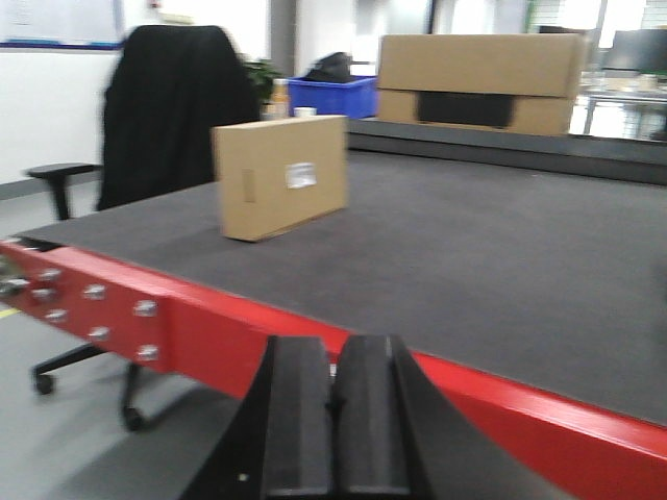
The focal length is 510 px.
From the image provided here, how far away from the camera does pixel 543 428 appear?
14.15 inches

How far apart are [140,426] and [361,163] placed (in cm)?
124.3

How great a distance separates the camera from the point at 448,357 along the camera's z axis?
0.435m

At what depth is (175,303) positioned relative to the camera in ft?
1.686

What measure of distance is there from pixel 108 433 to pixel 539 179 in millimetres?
1586

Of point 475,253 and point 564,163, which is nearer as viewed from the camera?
point 475,253

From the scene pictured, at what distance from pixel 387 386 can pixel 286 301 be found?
0.428 m

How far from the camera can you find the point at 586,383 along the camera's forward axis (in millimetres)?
409

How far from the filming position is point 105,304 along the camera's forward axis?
569mm

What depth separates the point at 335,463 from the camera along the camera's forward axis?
81mm

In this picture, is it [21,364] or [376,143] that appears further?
[21,364]

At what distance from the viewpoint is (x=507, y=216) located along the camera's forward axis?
2.777 ft

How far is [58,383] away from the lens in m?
2.039

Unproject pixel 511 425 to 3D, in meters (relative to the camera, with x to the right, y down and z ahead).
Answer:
(0.127, 0.135, 0.372)

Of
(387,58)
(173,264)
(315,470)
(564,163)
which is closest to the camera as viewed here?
(315,470)

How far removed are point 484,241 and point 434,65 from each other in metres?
0.950

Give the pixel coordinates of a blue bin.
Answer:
[331,96]

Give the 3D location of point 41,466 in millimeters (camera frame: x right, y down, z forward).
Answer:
(-901, 711, 1613)

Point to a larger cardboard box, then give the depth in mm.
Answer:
(474, 78), 1451 mm
